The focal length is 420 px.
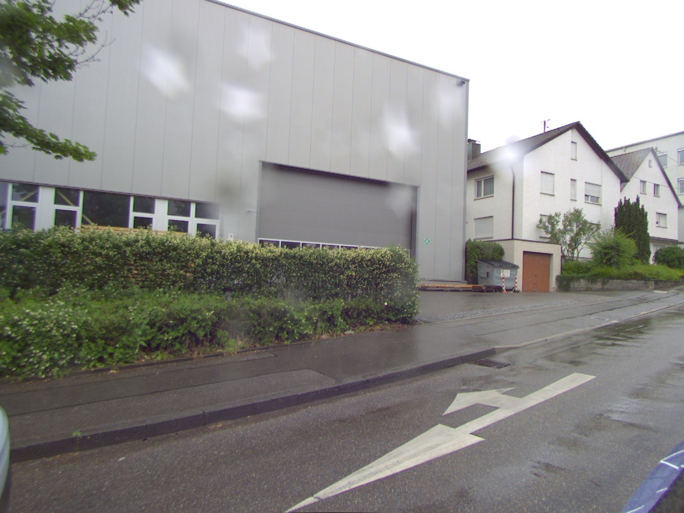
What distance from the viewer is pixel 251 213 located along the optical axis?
684 inches

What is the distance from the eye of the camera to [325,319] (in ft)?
25.7

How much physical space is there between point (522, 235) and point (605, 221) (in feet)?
27.3

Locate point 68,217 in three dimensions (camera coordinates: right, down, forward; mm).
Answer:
(-11391, -1571, 17419)

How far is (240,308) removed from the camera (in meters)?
6.80

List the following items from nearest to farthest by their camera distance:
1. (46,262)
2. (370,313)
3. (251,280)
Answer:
(46,262), (251,280), (370,313)

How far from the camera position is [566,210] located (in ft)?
93.2

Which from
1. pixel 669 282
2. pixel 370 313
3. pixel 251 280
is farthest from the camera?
pixel 669 282

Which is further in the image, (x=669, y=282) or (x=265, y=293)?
(x=669, y=282)

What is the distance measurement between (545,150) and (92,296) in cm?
2800

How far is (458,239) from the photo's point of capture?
72.7ft

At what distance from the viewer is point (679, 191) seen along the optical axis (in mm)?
42625

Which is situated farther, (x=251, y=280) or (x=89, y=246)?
(x=251, y=280)

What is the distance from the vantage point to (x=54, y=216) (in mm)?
14358

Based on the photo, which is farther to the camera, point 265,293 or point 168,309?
point 265,293

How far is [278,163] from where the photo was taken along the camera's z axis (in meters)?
18.3

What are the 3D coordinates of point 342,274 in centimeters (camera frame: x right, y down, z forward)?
(0, 34, 842)

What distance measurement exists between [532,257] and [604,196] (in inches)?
458

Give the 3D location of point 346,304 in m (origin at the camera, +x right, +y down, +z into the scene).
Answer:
(0.08, 0.87, 8.02)

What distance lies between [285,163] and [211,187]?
3.33 metres

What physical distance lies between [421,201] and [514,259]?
243 inches

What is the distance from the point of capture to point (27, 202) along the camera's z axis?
46.1 ft

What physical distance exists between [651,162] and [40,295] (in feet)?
162
